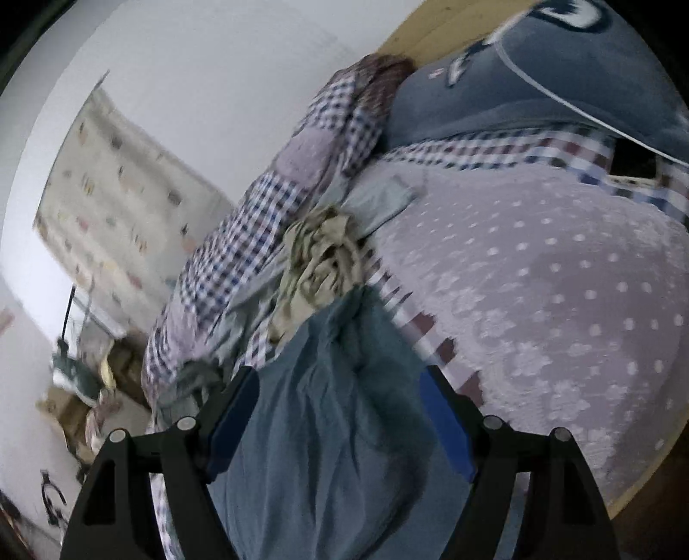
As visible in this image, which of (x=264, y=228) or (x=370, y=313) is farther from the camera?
(x=264, y=228)

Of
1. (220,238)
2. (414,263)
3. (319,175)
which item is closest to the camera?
(414,263)

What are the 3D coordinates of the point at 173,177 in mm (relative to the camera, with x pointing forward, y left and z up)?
(1114, 905, 658)

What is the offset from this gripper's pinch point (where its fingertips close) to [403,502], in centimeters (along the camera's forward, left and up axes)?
(0.1, -4.0, -9.6)

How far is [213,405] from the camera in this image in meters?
0.08

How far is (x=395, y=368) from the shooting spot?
218mm

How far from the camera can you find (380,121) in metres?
0.79

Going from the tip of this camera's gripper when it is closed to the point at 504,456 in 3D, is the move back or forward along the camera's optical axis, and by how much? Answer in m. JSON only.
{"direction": "back", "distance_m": 0.077}

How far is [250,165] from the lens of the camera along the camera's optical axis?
3.875 feet

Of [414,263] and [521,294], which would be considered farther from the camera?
[414,263]

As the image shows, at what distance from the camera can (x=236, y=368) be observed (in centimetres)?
53.0

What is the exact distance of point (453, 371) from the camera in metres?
0.18

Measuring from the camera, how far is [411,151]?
65.1 cm

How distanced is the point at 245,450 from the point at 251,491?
0.186 feet

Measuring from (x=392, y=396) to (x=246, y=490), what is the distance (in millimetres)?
205

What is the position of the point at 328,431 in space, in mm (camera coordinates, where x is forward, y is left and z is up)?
(209, 10, -115)

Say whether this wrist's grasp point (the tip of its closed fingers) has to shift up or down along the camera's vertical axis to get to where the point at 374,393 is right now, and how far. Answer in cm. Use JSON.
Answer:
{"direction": "down", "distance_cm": 4.1}

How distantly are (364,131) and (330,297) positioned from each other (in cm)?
70.4

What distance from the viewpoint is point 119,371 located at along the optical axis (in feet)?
3.94

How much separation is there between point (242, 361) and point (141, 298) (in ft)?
4.52

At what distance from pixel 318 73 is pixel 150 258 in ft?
4.63

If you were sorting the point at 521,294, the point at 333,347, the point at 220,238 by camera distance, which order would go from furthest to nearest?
the point at 220,238 > the point at 333,347 > the point at 521,294

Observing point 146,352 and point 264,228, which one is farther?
point 146,352

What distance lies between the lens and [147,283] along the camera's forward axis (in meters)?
1.33

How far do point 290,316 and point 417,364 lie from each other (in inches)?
11.19

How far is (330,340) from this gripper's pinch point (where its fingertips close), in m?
0.15

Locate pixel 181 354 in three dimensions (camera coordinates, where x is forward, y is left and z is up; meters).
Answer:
(0.964, 0.673, -0.236)
